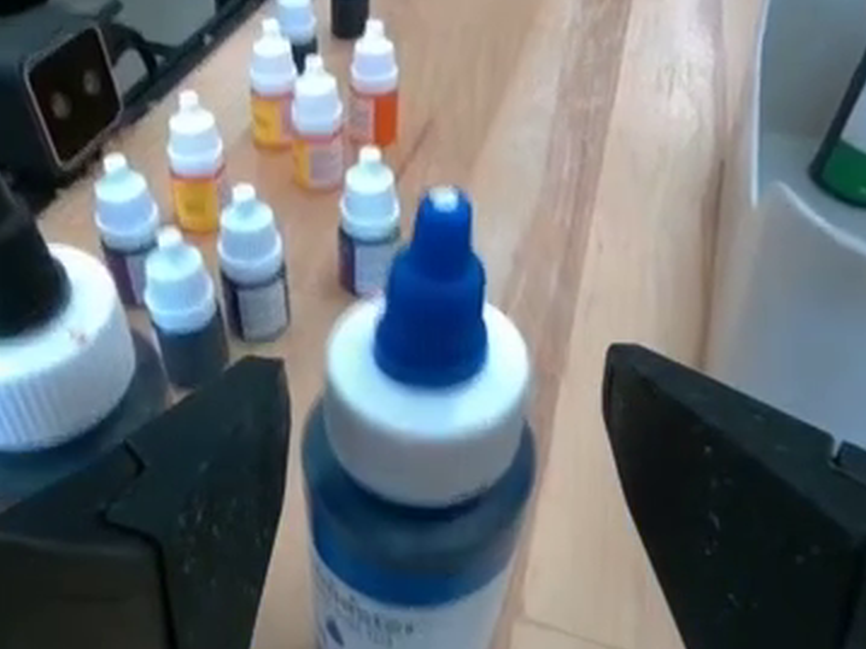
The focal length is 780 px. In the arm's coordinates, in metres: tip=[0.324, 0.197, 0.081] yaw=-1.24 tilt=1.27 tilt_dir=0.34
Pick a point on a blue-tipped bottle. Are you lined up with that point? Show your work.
Blue-tipped bottle: at (420, 404)
Where the gripper would land if lowered straight down: (450, 372)
Gap right in the image ≈ -0.005 m
Gap up in the image ≈ -0.012 m
Image right, in the arm's axes = (cos(yaw), sin(yaw)) = (cos(-1.24), sin(-1.24)) = (0.325, -0.946)
Image up, in the arm's axes = (-sin(yaw), cos(yaw)) = (0.946, 0.325)
Move = gap right * image right + gap up * image up = -0.005 * (0.325, -0.946) + (-0.012) * (0.946, 0.325) = (-0.013, 0.001) m
New position = tip + move = (0.324, 0.197) + (-0.013, 0.001) = (0.311, 0.198) m
Distance to move = sqrt((-0.013)^2 + 0.001^2) = 0.013 m
Lined up (within 0.02 m)? 0.013 < 0.02, so yes
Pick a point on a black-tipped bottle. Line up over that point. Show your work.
Black-tipped bottle: at (13, 324)
Where the gripper would land if lowered straight down: (450, 372)
Gap right in the image ≈ -0.058 m
Gap up in the image ≈ -0.001 m
Image right, in the arm's axes = (cos(yaw), sin(yaw)) = (cos(-1.24), sin(-1.24)) = (0.325, -0.946)
Image up, in the arm's axes = (-sin(yaw), cos(yaw)) = (0.946, 0.325)
Move = gap right * image right + gap up * image up = -0.058 * (0.325, -0.946) + (-0.001) * (0.946, 0.325) = (-0.020, 0.055) m
New position = tip + move = (0.324, 0.197) + (-0.020, 0.055) = (0.304, 0.252) m
Distance to move = sqrt((-0.020)^2 + 0.055^2) = 0.059 m
Lined up already (within 0.02 m)? 0.059 >= 0.02, so no
